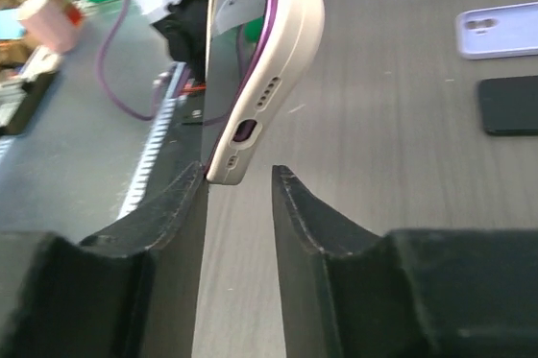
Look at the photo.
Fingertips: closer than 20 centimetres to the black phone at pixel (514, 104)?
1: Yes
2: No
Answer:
2
